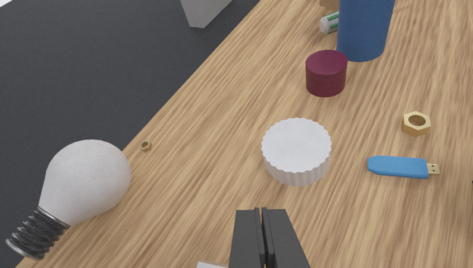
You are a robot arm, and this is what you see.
To aim the arm at the cylinder seen at (x=363, y=28), jog it 4.0 inches to the right and 2.7 inches up.
Aligning the TCP with the bulb seen at (x=73, y=194) requires a shift to the left.
Relative to the end effector, the cylinder seen at (x=326, y=73) falls on the right.
From the end effector fingertips to the plug seen at (x=402, y=167) it is 4.9 inches.
